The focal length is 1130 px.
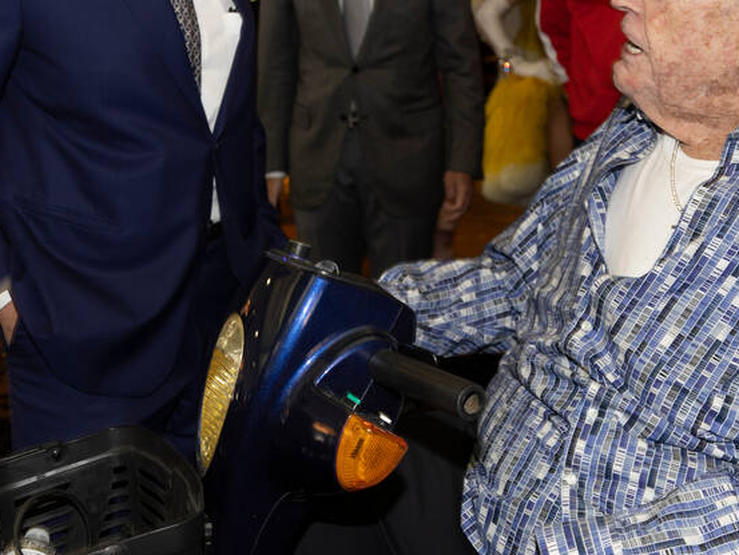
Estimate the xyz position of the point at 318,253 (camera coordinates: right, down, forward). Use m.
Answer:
(-0.17, -0.08, 3.63)

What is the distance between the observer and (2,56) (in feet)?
5.53

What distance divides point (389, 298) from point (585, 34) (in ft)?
6.02

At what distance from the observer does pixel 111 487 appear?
1262 millimetres

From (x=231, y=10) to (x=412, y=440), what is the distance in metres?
0.80

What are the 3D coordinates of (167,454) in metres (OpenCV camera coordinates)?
(-0.22, 0.19, 1.22)

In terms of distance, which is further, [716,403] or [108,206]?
[108,206]

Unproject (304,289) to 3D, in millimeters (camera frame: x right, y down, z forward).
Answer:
(-74, 13, 1270)

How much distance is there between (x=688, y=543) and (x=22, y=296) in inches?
41.4

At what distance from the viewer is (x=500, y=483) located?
1.58 meters

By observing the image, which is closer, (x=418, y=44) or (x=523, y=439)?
(x=523, y=439)

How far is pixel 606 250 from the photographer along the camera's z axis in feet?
5.28

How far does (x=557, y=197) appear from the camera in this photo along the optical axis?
1.80 metres

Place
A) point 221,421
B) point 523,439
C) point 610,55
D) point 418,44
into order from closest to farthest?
point 221,421 < point 523,439 < point 610,55 < point 418,44

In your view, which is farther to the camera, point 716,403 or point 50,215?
point 50,215

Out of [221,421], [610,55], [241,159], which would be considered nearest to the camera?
[221,421]

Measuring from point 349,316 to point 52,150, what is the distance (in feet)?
2.37

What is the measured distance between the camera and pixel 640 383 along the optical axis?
1.45 m

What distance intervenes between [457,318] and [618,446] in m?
0.39

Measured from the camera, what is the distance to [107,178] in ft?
5.71

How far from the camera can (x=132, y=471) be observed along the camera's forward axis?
126 centimetres

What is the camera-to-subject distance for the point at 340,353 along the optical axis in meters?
1.27

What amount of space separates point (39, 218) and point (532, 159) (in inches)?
97.4
